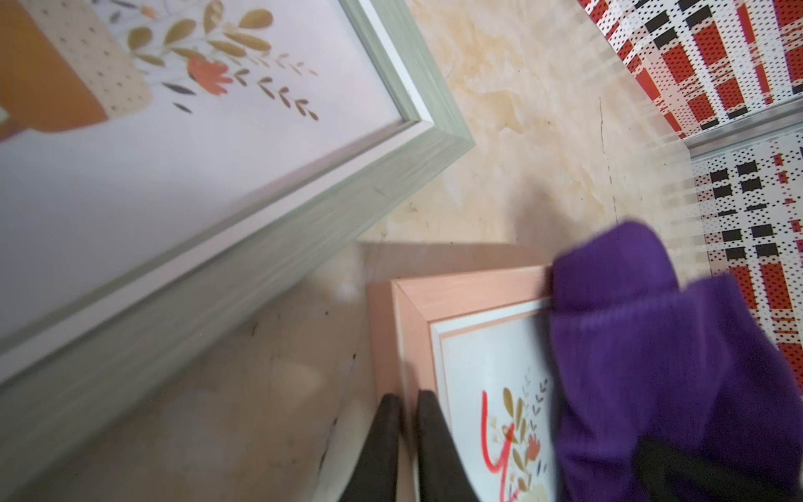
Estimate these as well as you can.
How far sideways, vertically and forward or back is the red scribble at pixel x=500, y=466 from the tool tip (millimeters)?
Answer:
right: 43 mm / down: 51 mm / forward: 9 mm
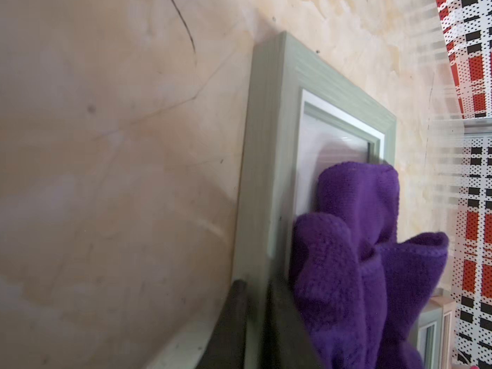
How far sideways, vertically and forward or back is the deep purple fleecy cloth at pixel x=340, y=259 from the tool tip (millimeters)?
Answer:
right: 32 mm / up: 17 mm / forward: 0 mm
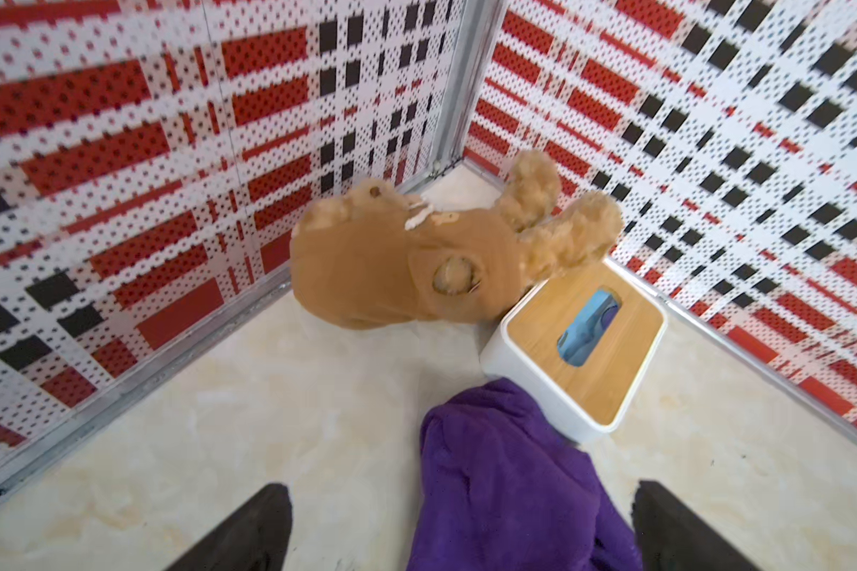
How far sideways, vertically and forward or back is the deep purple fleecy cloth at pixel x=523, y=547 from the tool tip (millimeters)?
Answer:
right: 43 mm / down: 150 mm / forward: 76 mm
